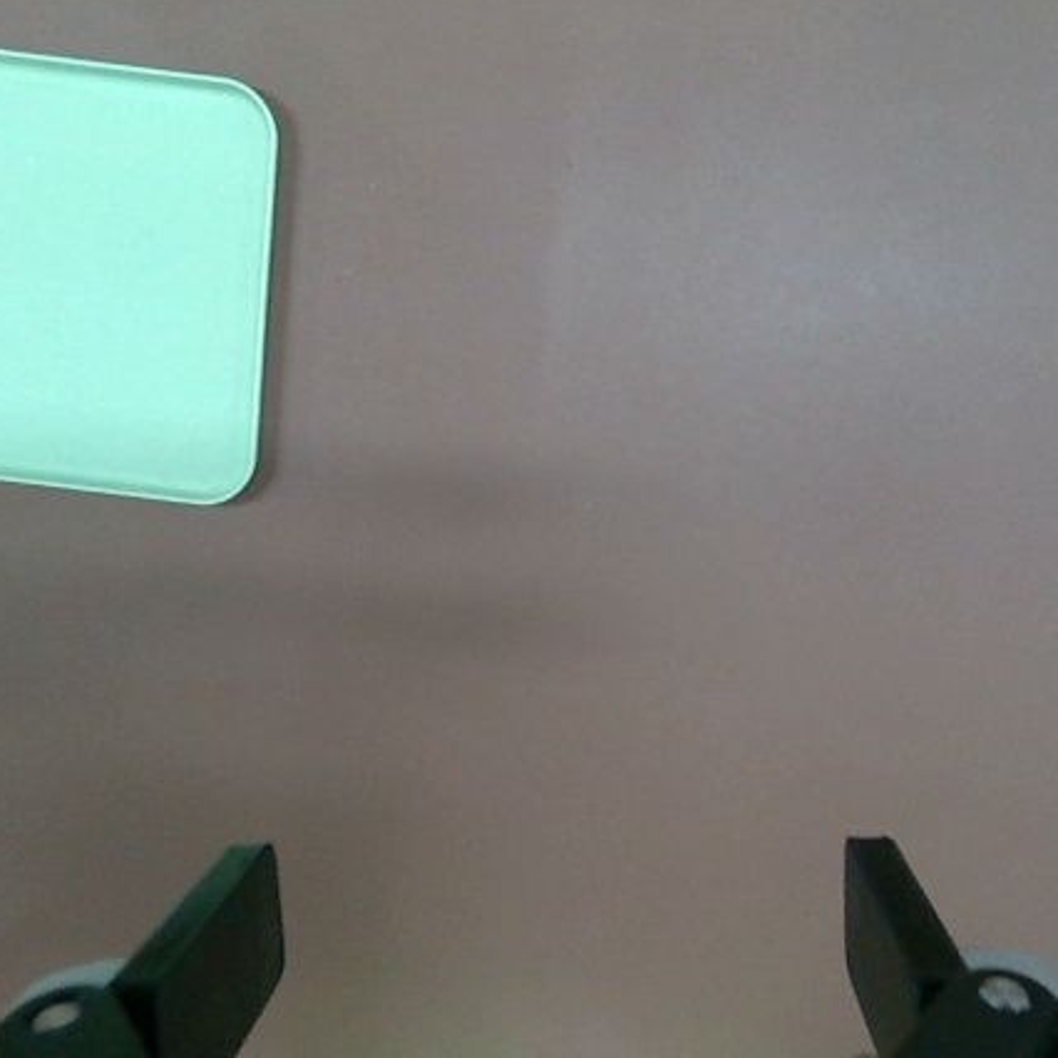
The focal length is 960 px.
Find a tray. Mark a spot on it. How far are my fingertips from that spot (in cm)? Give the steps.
Where the fingertips would meet: pixel (563, 855), depth ~ 16.4 cm
Tray: pixel (50, 227), depth ~ 60.1 cm
Forward = object depth - fingertip depth = 60.1 - 16.4 = 43.7 cm
Right of the fingertips ~ -35.3 cm
Down from the fingertips ~ -23.6 cm
Distance = sqrt(forward**2 + right**2 + down**2) = sqrt(43.7**2 + (-35.3)**2 + (-23.6)**2) = 60.9 cm
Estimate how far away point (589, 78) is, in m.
0.59
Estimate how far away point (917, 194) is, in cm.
59.4
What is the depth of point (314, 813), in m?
0.66
